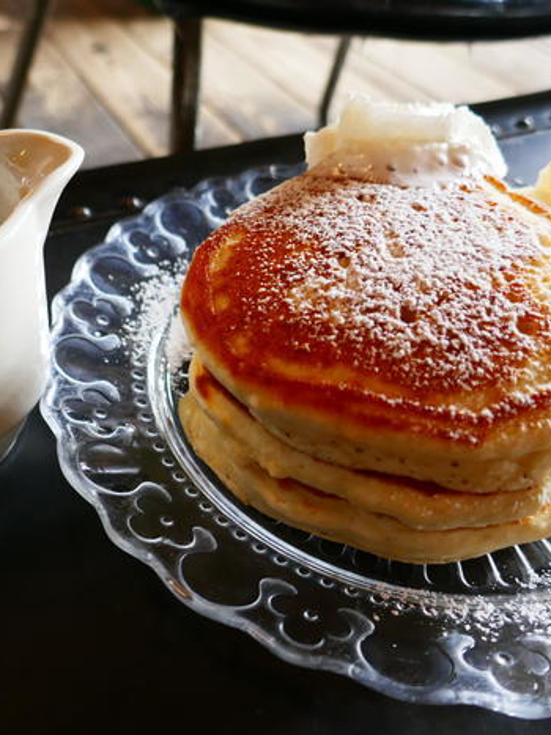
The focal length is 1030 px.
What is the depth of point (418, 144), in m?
0.28
